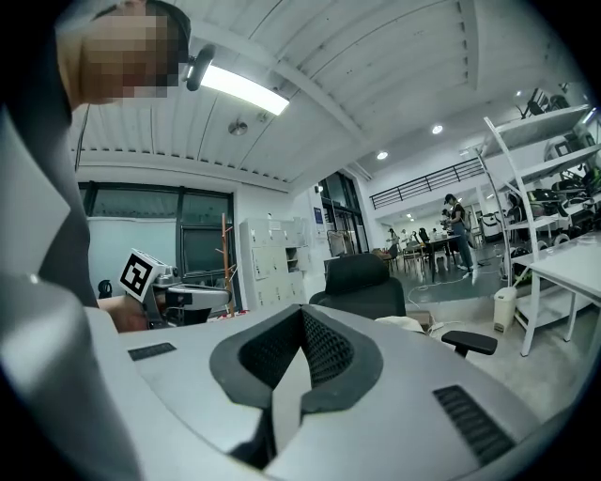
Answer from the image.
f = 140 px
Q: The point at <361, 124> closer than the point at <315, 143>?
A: Yes.
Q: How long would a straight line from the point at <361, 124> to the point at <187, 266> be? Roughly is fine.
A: Approx. 12 feet.
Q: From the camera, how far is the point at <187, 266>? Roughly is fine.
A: Approx. 6 feet.
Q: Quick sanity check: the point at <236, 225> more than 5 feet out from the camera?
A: Yes.
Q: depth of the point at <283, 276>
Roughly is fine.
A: Approx. 7 feet.
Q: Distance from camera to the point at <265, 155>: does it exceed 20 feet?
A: No.
